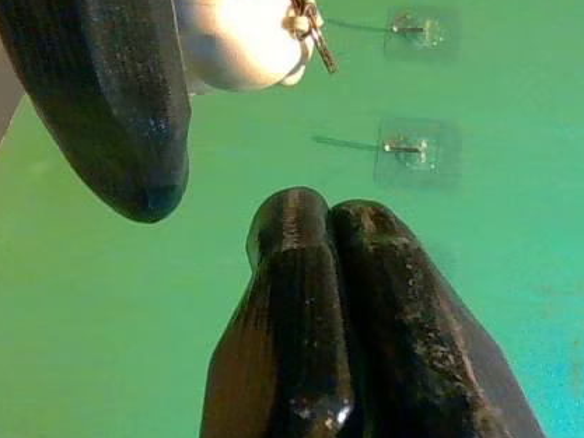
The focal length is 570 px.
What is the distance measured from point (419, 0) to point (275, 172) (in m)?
0.185

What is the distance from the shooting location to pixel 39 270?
0.385 metres

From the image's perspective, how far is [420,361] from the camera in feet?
0.199

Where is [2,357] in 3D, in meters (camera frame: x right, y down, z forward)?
(-0.184, 0.088, 0.364)

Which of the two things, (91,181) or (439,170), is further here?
(439,170)

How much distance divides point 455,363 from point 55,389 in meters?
0.343

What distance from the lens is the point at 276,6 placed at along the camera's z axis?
0.369 feet

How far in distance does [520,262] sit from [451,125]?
0.103 metres

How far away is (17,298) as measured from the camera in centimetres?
37.9

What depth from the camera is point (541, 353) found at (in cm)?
32.8

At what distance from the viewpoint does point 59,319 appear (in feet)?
1.208

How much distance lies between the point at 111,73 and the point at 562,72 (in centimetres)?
39.8

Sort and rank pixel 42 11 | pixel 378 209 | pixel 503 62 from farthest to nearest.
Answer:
pixel 503 62 > pixel 378 209 > pixel 42 11

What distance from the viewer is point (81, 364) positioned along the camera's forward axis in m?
0.354

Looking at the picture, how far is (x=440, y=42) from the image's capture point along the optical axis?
1.369ft

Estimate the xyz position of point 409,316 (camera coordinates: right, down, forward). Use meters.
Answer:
(0.013, 0.011, 0.065)

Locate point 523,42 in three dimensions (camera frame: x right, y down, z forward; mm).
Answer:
(169, -130, 410)

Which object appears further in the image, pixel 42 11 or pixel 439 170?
pixel 439 170

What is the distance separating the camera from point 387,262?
0.235 ft

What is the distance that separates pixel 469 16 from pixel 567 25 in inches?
2.78

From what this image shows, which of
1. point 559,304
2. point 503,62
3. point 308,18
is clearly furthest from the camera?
point 503,62
